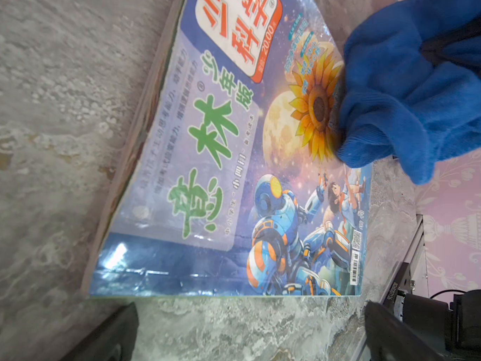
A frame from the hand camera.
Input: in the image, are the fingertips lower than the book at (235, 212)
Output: yes
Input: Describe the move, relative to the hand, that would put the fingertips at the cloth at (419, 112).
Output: 0.124 metres to the right, 0.052 metres up and 0.116 metres forward
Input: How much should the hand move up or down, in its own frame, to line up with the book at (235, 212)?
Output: 0.013 metres up
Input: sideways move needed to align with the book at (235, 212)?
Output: 0.009 metres to the left
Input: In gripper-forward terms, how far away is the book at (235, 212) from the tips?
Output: 0.050 metres
